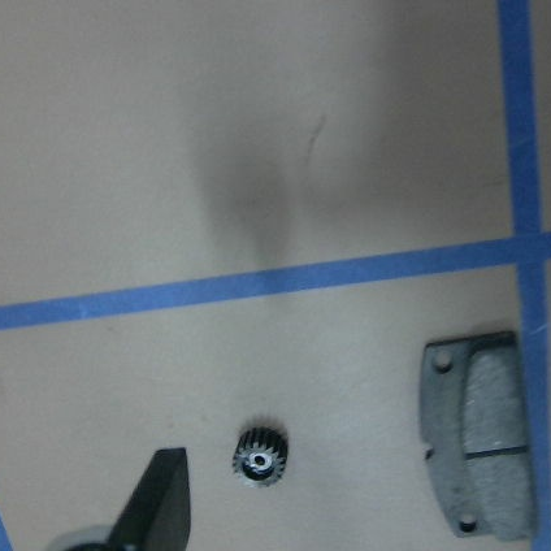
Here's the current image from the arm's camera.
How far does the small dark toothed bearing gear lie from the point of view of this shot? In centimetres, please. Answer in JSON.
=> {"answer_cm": 24.3}
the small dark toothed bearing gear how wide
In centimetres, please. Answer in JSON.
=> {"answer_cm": 2.1}
